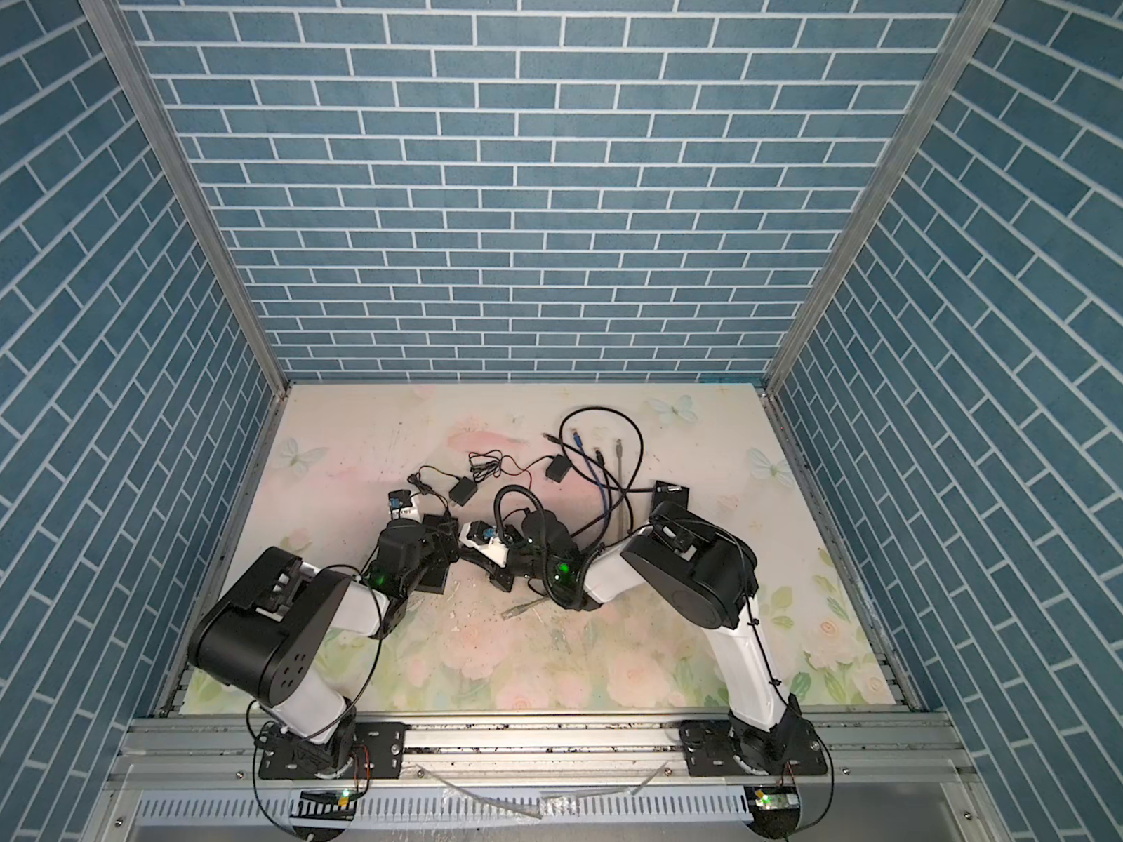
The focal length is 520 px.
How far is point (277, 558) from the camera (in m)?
0.522
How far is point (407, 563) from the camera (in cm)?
75.2
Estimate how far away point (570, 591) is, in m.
0.779
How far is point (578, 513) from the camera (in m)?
1.016
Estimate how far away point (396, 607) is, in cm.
71.7
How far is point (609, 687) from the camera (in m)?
0.814
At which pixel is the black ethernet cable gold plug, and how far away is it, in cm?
(561, 443), 111.4 cm
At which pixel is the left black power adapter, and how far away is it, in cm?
(465, 490), 103.0 cm
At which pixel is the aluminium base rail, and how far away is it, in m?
(401, 777), 0.732 m
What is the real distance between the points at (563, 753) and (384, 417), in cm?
74.5
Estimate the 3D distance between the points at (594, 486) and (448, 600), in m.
0.368
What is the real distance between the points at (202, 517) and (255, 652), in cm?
61.9
